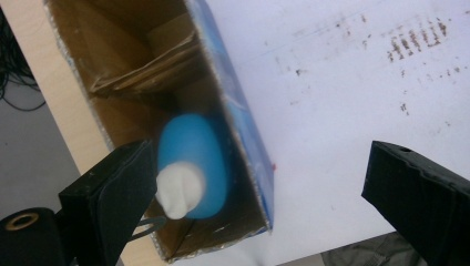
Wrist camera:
**Question:** Would taping a card over the right half of the image leave the box @ (142, 48) mostly uncovered?
**Answer:** yes

**Question:** If the camera had to dodge the box @ (142, 48), which way should it dodge, left or right?
**Answer:** right

